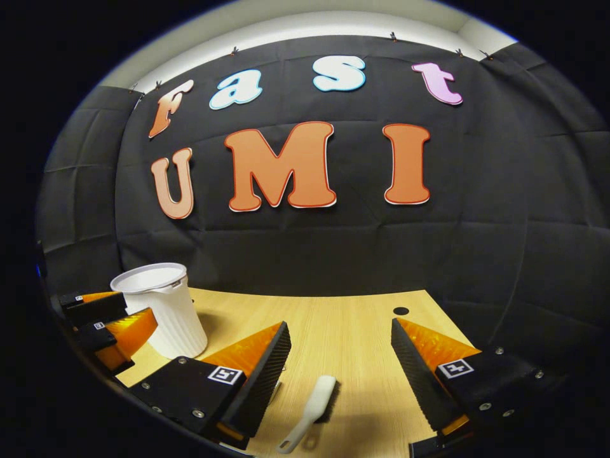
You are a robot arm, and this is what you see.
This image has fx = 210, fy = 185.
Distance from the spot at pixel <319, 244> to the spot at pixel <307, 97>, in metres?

0.556 meters.

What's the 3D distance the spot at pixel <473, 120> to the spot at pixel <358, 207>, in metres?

0.648 meters.

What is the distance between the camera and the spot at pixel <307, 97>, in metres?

0.538 meters.

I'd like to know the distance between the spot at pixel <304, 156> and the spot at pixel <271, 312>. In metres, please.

0.549 meters.

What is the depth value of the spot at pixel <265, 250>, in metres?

0.665 meters.

